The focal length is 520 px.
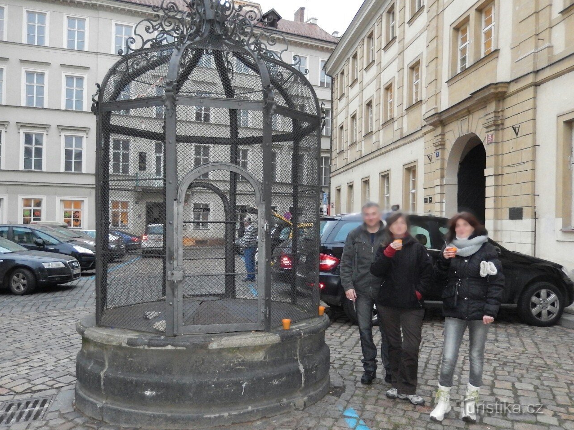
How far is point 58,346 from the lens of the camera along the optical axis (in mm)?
6482

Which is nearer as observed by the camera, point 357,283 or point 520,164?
point 357,283

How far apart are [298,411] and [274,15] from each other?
4210 centimetres

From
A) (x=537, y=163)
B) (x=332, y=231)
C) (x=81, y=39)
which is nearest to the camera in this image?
(x=332, y=231)

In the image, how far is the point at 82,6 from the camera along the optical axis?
34499 mm

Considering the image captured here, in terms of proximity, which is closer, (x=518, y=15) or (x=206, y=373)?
(x=206, y=373)

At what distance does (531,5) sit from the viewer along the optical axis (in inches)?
474

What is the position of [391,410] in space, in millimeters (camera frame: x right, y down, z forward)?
(865, 1631, 4272)

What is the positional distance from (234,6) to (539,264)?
607 cm

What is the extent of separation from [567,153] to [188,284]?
9.61 meters

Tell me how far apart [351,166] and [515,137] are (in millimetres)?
14133

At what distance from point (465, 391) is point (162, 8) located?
4442 mm

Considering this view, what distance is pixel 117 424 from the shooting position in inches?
154

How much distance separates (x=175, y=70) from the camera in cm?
415

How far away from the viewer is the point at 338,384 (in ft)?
16.0

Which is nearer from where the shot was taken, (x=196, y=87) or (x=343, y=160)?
(x=196, y=87)

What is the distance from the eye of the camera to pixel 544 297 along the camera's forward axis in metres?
7.91

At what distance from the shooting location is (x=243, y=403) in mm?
3965

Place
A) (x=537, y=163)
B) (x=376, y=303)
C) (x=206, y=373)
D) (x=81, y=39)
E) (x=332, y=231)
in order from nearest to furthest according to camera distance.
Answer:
(x=206, y=373)
(x=376, y=303)
(x=332, y=231)
(x=537, y=163)
(x=81, y=39)

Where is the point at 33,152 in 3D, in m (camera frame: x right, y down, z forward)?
(-16.51, -4.04, 33.38)

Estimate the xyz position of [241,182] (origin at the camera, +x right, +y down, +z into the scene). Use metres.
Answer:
(-0.41, -0.29, 4.58)

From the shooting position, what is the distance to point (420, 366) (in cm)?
556

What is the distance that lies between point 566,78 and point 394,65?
419 inches
